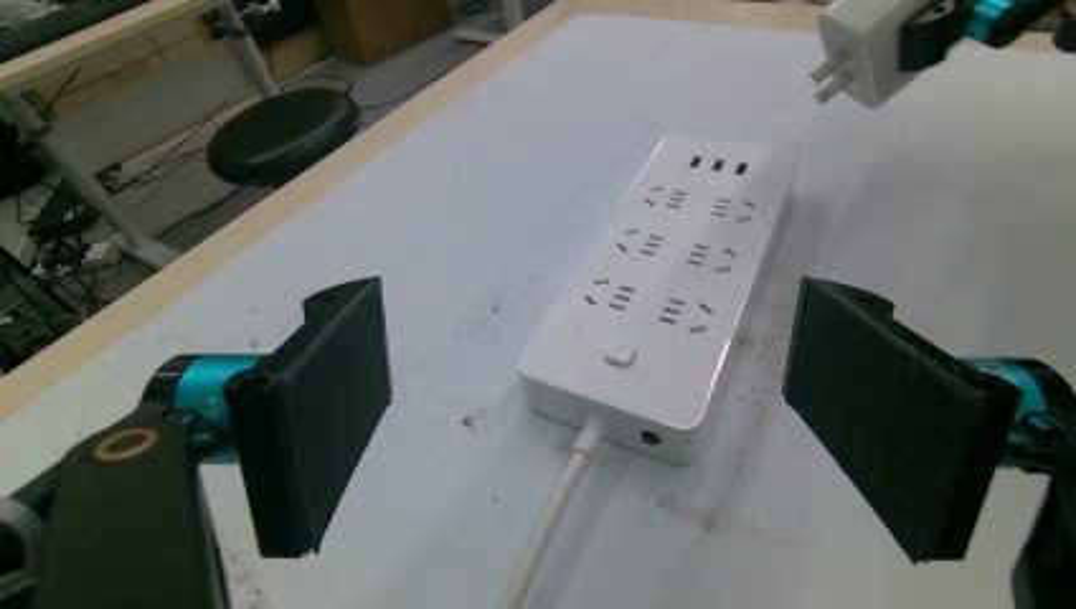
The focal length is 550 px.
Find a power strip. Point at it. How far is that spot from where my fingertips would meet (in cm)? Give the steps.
Where the fingertips would meet: at (585, 341), depth ≈ 11.4 cm
Power strip: at (625, 361), depth ≈ 24.3 cm
Forward = object depth − fingertip depth = 24.3 − 11.4 = 12.9 cm
Right of the fingertips ≈ 2.9 cm
Down from the fingertips ≈ 1.8 cm
Total distance = √(forward² + right² + down²) = √(12.9² + 2.9² + 1.8²) = 13.3 cm
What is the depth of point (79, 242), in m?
1.673
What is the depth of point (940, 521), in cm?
7.1
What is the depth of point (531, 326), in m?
0.311
